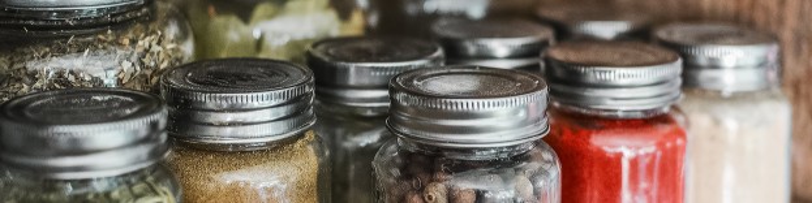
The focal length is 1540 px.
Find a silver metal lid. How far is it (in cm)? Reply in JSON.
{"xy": [468, 107], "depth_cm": 48.1}
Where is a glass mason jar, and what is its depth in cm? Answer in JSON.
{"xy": [494, 43], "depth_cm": 59.1}
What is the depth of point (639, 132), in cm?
54.0
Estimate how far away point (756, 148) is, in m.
0.598
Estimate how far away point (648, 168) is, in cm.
54.0
